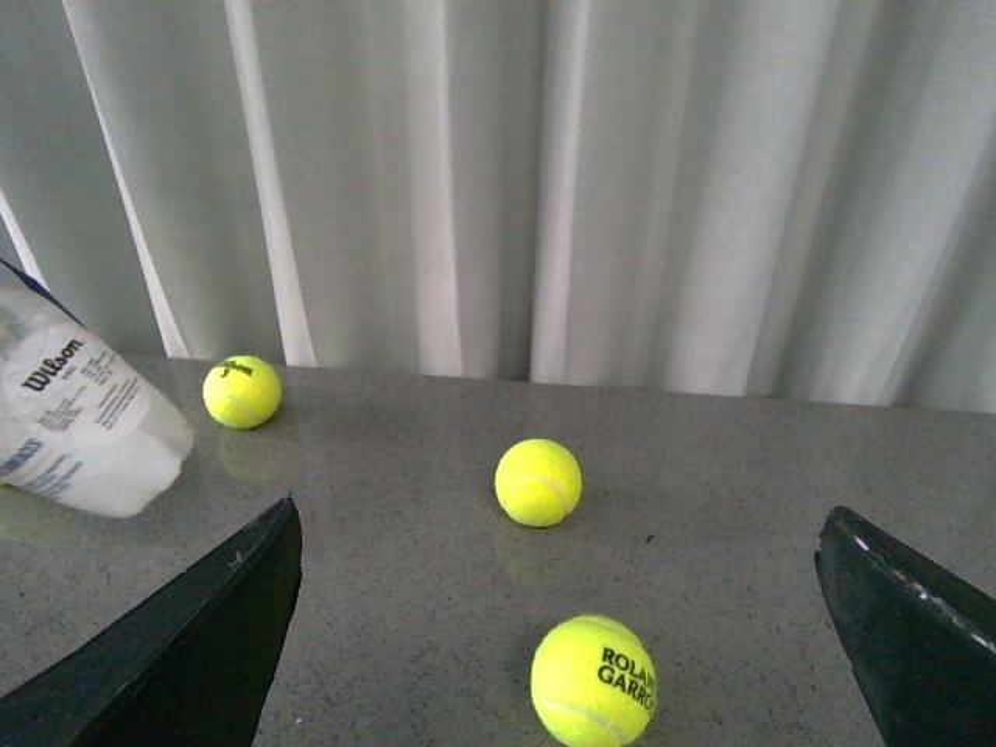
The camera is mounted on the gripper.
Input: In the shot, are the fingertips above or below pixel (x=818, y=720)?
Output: Above
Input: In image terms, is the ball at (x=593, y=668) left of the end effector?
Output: No
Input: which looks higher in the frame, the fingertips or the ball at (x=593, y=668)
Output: The fingertips
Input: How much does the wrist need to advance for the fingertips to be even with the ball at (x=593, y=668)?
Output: 0.13 m
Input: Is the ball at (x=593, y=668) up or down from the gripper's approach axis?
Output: Down
